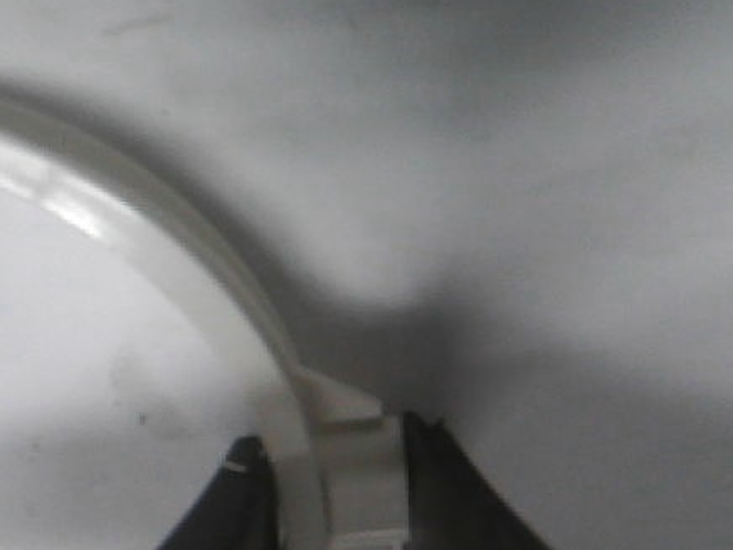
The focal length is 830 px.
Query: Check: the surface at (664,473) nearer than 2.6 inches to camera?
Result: No.
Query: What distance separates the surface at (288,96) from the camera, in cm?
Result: 11.8 centimeters.
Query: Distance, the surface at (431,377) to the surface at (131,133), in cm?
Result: 5.8 centimeters.
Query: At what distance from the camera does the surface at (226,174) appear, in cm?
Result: 12.0 centimeters.
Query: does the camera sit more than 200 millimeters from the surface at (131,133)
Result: No.
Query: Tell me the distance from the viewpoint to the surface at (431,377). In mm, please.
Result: 130 millimeters.
